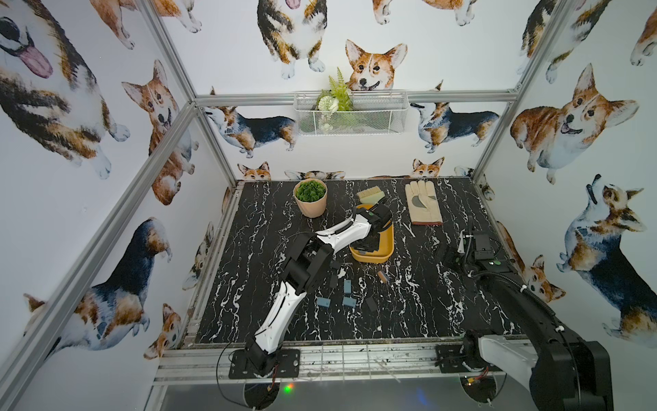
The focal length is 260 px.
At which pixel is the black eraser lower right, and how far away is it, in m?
(370, 303), 0.864 m
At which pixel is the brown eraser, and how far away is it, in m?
(381, 275), 0.923 m
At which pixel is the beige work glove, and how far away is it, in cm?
(422, 195), 116.0 cm
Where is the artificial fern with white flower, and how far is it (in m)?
(339, 98), 0.833 m
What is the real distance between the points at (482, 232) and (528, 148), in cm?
49.8
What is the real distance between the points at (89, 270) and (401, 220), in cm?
95.4
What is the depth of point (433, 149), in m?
1.16
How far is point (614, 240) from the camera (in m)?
0.65
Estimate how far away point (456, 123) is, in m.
1.06
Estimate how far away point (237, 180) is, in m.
1.26
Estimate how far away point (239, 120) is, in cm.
102.4
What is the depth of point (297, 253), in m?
0.60
